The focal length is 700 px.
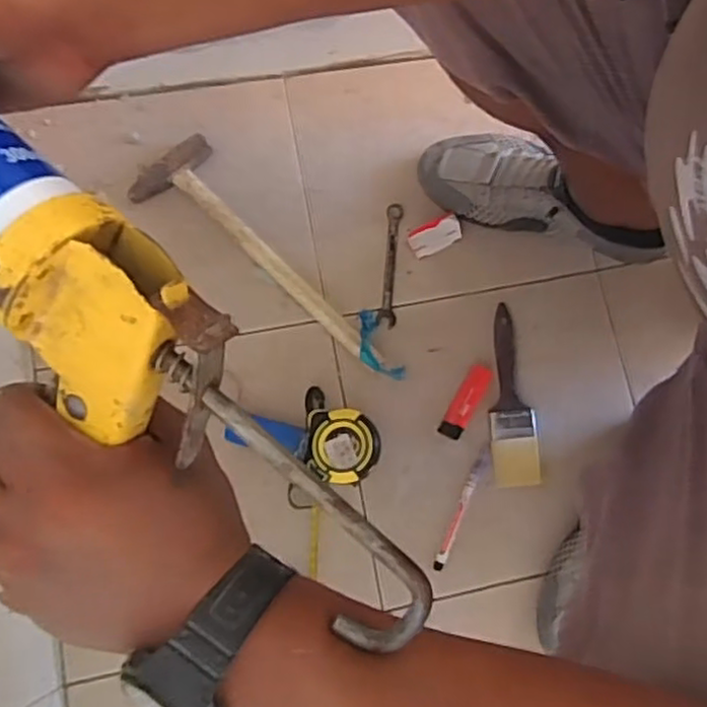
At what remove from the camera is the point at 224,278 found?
754 mm

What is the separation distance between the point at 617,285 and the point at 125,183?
1.808 feet

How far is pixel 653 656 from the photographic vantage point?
0.306 meters

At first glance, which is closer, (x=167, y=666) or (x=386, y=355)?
(x=167, y=666)

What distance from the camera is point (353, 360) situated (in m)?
0.745

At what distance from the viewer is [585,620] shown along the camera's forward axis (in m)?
0.351

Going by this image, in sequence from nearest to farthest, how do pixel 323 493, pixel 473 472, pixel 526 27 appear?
1. pixel 323 493
2. pixel 526 27
3. pixel 473 472

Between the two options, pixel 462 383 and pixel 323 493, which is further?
pixel 462 383

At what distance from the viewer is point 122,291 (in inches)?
9.14

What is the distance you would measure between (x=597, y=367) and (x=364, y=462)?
0.277 m

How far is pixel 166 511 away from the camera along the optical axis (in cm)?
26.5

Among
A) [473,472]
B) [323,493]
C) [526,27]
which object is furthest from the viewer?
[473,472]

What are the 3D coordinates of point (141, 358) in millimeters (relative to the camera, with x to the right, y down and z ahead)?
(-71, 2, 244)

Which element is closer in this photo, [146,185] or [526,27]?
[526,27]

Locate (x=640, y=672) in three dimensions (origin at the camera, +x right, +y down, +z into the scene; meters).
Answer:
(0.127, 0.141, 0.304)

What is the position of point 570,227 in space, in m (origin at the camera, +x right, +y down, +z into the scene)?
(0.218, -0.126, 0.687)

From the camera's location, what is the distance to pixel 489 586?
2.320ft

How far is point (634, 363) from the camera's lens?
0.751m

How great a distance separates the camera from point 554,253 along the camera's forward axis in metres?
0.764

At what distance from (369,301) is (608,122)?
13.66 inches

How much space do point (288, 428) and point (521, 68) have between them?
1.319 feet

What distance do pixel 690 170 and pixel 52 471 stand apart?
29.6cm

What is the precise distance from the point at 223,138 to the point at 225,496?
0.583 m
